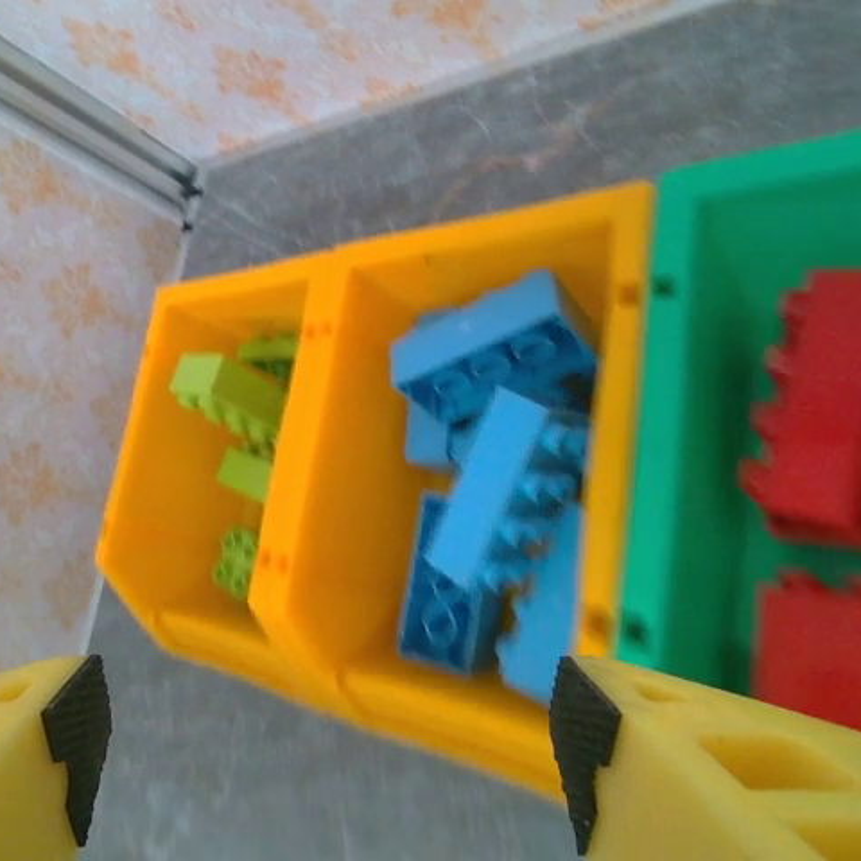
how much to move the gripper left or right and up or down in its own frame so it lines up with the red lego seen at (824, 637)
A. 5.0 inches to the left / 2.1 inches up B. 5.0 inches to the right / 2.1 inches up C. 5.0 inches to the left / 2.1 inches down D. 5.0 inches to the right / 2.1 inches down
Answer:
D. 5.0 inches to the right / 2.1 inches down
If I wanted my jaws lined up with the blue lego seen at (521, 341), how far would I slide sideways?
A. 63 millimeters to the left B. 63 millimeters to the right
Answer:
B. 63 millimeters to the right
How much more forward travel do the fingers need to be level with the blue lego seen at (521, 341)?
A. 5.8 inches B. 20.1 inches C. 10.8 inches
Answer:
A. 5.8 inches
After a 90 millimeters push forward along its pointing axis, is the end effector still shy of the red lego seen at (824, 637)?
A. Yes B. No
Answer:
B. No
